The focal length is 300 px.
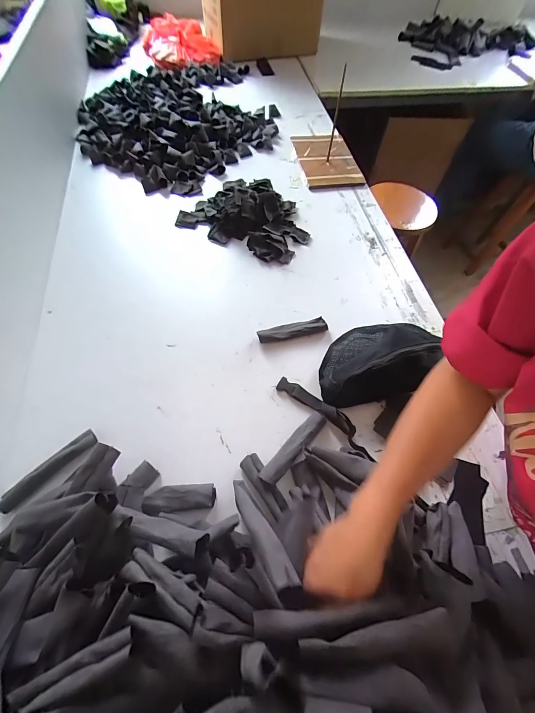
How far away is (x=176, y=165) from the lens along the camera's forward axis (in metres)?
0.870

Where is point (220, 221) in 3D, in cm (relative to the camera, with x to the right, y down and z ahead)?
(-12.0, -34.5, 77.1)

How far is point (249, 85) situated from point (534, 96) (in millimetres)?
1346

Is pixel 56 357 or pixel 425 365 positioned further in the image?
pixel 56 357

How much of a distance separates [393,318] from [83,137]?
1.048 meters

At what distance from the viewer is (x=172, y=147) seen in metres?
0.881

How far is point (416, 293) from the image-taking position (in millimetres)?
729

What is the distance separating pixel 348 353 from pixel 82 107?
47.35 inches

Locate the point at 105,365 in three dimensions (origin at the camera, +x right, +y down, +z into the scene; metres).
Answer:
(-0.317, 0.017, 0.596)

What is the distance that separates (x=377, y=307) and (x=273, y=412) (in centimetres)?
35.3

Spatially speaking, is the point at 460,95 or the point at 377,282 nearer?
the point at 377,282

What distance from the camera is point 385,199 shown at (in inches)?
48.90

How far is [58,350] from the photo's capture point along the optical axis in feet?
2.012

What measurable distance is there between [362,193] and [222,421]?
2.596 feet

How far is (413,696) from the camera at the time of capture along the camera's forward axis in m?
0.267

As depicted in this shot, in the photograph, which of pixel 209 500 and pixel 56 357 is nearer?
pixel 209 500

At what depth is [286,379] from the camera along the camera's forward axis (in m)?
0.591

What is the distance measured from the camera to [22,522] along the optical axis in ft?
1.235

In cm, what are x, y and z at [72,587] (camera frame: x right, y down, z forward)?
(-20.1, 23.9, 31.4)

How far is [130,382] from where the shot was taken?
582mm

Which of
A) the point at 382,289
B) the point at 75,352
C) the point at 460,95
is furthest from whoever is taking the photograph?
the point at 460,95

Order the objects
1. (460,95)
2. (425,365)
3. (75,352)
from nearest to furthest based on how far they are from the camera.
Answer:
(425,365)
(75,352)
(460,95)

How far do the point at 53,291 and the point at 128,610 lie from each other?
2.139 feet
